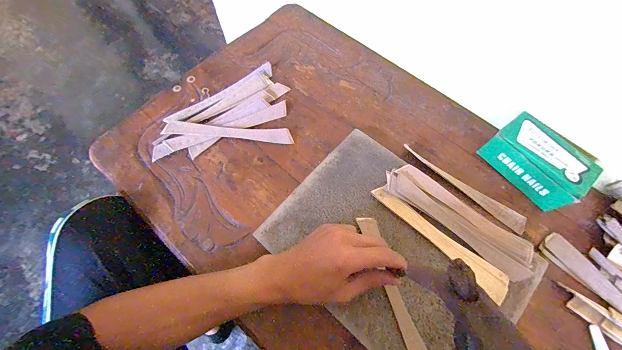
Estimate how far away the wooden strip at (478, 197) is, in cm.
39.1
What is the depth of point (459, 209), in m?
0.353
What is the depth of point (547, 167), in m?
0.359
